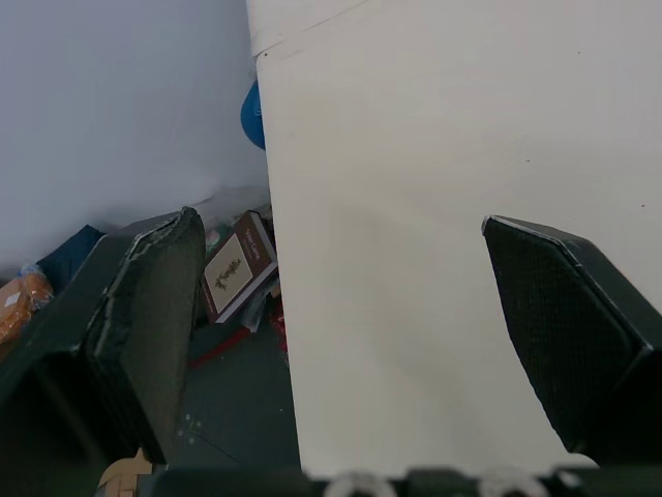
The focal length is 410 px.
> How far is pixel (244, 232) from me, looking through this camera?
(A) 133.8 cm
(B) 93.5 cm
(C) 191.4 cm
B
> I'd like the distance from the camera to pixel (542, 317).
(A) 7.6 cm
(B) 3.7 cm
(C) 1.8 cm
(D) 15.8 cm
A
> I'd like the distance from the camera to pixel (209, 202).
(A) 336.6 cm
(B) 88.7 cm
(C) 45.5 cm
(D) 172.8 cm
B
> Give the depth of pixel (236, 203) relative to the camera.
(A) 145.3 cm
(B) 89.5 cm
B
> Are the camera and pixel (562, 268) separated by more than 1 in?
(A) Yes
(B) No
A
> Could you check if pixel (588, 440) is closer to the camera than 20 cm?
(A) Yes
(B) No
A
